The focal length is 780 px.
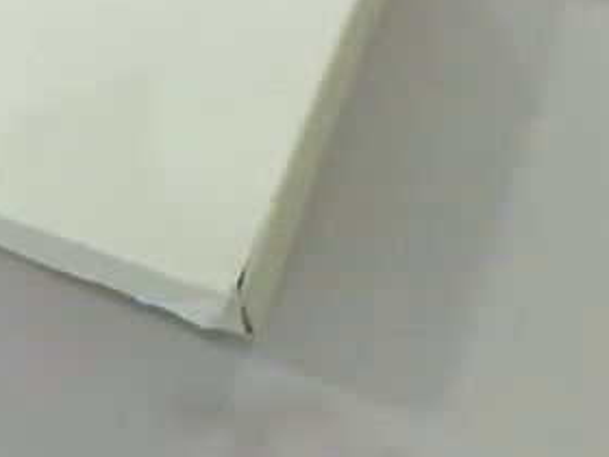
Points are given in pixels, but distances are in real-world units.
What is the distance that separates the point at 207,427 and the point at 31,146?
177 millimetres

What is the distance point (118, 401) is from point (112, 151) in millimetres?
155

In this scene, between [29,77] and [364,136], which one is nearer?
[29,77]

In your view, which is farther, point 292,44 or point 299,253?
point 299,253

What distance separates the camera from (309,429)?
406 millimetres

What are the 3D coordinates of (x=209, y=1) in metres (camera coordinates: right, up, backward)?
(-0.042, 0.102, -0.341)

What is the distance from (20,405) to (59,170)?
0.526 ft

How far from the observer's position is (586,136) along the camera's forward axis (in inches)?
17.91

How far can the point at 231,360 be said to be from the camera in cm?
41.6

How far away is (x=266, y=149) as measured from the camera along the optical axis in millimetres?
323

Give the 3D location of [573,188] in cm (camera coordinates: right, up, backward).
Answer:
(15.7, 2.7, -44.5)

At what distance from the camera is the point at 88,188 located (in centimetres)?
31.7

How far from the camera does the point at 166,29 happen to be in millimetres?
337

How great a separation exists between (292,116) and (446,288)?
6.02 inches

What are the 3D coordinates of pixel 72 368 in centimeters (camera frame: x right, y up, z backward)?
(-12.8, -7.5, -41.4)

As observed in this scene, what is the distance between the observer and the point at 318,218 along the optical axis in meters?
0.438

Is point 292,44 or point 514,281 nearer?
point 292,44

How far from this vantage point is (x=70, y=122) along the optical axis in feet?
1.065

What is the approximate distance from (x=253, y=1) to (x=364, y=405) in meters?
0.215

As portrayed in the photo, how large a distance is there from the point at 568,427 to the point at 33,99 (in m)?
0.322

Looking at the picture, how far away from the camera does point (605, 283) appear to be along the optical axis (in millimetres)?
430
